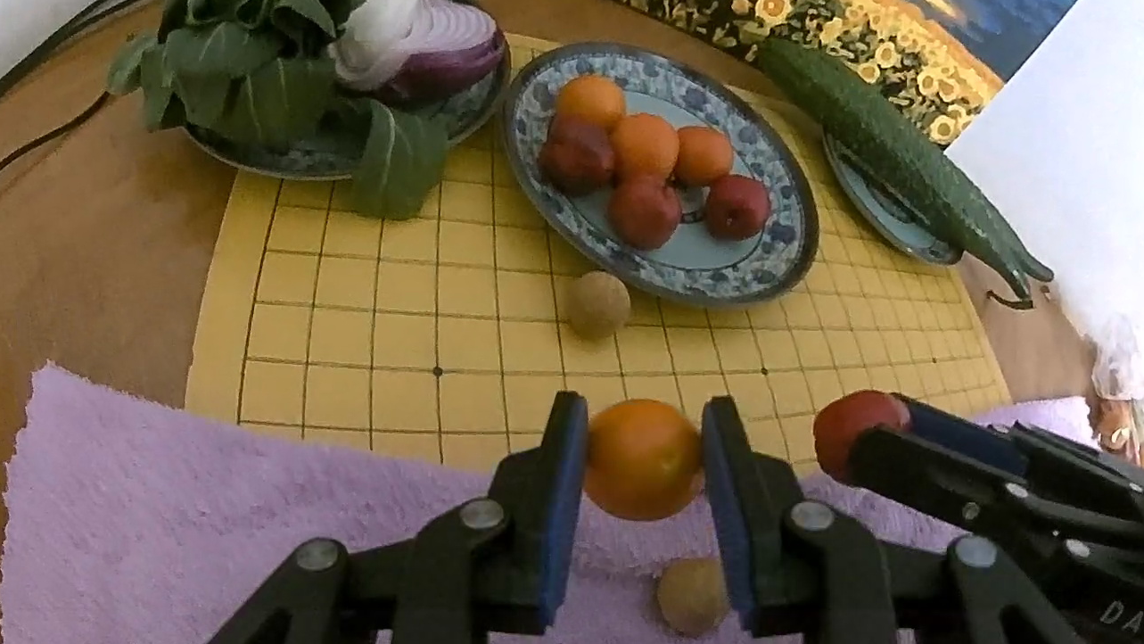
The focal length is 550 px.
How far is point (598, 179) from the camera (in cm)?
23.1
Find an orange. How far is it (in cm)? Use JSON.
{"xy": [644, 448], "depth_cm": 11.5}
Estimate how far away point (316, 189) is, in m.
0.20
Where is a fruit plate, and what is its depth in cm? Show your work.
Location: (698, 270)
Edge pixels: (512, 86), (810, 265)
Span in pixels = sqrt((810 - 512)^2 + (265 - 86)^2) = 348 px
Physical span ≈ 17.2 cm
Depth = focal length * physical span / span in pixels = 550 * 17.2 / 348 = 27.2 cm
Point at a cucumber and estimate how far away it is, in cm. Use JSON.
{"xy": [907, 161], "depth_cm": 33.6}
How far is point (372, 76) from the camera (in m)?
0.19
